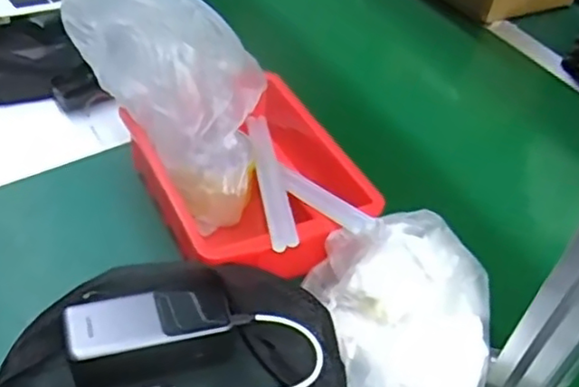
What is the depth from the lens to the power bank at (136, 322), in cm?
51.9
